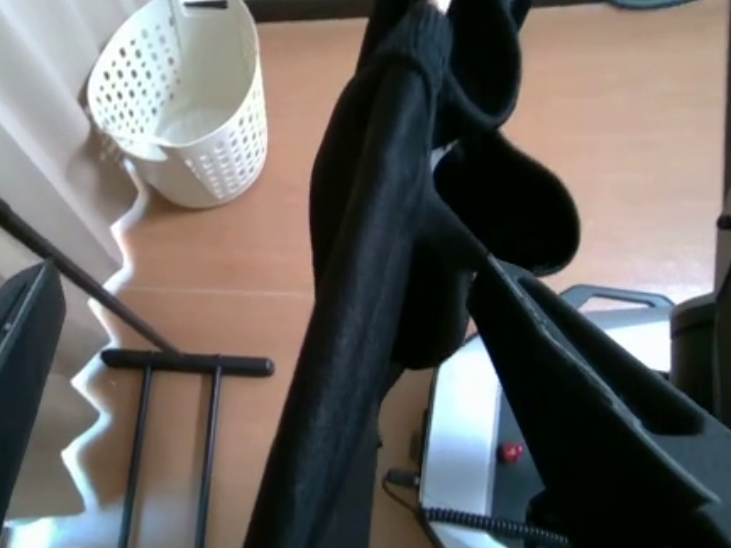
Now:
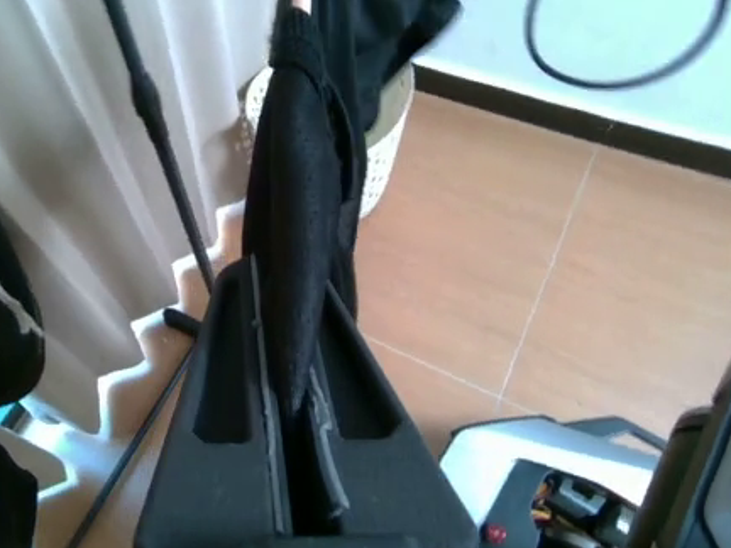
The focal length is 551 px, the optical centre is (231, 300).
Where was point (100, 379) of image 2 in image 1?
[63, 453]
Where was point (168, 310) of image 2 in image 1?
[104, 352]
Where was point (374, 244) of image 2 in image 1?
[288, 197]
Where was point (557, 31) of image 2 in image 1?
out of view
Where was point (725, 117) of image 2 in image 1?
out of view
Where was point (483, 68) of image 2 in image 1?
out of view
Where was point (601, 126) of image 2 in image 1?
out of view
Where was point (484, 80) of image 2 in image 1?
out of view
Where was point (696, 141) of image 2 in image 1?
out of view
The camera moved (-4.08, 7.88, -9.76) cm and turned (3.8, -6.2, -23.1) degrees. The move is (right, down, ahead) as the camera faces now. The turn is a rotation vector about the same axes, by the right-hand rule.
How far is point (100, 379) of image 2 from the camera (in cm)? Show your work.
In image 1: (63, 453)
Lens distortion: small
Corrected for the turn = (63, 453) rotated by (-3.8, 6.2, 23.1) degrees = (70, 421)
Shift in y = 421 - 379 = 42 px
Pixels from centre = 421 - 300 = 121 px
Depth = (focal length × move down - pixels from centre × move ahead) / shift = (551 × 7.88 - 121 × (-9.76)) / 42 = (4341.88 - (-1180.96)) / 42 = 5522.84 / 42 = 131.5 cm
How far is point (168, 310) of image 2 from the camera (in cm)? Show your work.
In image 1: (104, 352)
Lens distortion: small
Corrected for the turn = (104, 352) rotated by (-3.8, 6.2, 23.1) degrees = (146, 345)
Shift in y = 345 - 310 = 35 px
Pixels from centre = 345 - 300 = 45 px
Depth = (focal length × move down - pixels from centre × move ahead) / shift = (551 × 7.88 - 45 × (-9.76)) / 35 = (4341.88 - (-439.2)) / 35 = 4781.08 / 35 = 136.6 cm
